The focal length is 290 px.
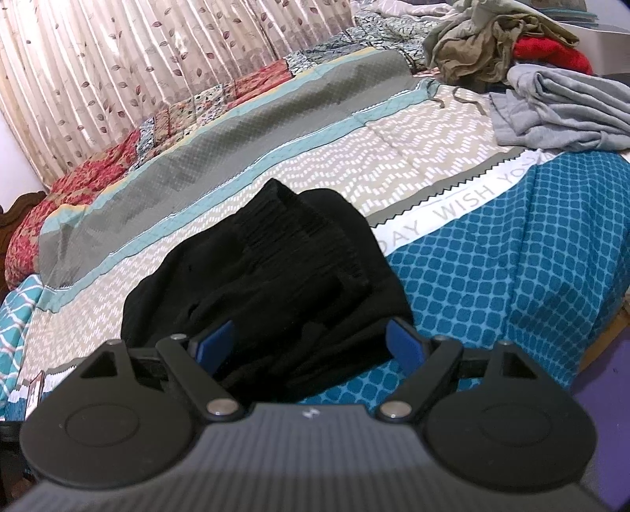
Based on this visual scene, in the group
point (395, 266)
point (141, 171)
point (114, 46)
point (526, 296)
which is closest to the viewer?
point (526, 296)

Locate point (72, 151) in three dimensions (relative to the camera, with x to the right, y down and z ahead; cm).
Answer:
(-129.9, -55.2, 115.3)

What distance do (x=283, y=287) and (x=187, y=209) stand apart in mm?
494

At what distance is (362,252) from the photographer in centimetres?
22.4

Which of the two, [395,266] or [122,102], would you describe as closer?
[395,266]

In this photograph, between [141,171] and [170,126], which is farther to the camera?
[170,126]

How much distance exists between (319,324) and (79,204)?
1.115m

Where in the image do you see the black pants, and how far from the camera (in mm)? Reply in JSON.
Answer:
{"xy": [267, 271], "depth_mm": 209}

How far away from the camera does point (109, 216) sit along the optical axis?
0.739 meters

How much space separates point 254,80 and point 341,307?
1098 millimetres

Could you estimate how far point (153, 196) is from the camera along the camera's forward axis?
71.4cm

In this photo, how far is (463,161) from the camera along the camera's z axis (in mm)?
287

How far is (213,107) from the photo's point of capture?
3.244ft

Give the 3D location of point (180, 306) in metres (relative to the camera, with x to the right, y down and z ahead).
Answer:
(-0.115, 0.048, 0.243)

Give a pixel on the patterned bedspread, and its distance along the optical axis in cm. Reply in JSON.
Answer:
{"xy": [491, 252], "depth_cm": 19.3}

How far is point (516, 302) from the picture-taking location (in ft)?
0.538

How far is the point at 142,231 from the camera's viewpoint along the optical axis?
649 millimetres

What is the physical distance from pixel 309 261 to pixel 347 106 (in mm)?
546

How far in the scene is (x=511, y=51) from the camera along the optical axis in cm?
29.7
